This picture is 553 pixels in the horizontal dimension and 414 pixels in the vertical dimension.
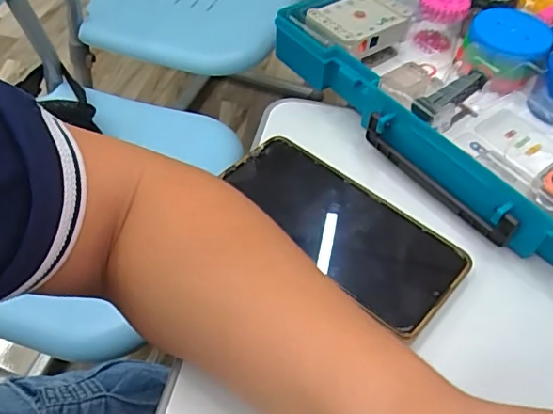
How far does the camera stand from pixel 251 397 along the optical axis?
0.215 meters

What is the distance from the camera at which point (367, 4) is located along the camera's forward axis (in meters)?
0.414

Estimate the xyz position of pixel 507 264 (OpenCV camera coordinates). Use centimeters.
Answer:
(14.1, 3.5, 31.9)

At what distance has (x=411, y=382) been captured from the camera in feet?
0.558

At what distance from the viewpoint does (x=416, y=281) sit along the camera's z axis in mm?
298

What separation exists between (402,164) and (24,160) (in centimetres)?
23.3

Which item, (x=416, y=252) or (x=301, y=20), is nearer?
(x=416, y=252)

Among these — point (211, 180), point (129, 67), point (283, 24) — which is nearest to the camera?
point (211, 180)

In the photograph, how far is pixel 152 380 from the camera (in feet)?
1.464

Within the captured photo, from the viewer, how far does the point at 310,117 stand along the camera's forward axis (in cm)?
41.0

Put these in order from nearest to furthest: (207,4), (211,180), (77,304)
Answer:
(211,180)
(77,304)
(207,4)

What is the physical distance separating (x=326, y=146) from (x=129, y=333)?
346 mm

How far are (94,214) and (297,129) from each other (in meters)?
0.192

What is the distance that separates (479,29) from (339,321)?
11.22 inches

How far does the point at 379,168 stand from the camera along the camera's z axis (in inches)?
14.53

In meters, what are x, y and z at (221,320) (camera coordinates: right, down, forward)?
(-0.023, 0.048, 0.221)

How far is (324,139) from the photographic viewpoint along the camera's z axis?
0.397 metres

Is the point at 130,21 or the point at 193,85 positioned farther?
the point at 193,85

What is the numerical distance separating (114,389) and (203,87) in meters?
1.017

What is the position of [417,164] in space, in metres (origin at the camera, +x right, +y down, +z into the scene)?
(0.095, -0.029, 0.351)

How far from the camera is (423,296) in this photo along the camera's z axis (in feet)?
0.961

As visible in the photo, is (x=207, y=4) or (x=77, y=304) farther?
(x=207, y=4)

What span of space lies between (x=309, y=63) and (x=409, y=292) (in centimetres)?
19.1
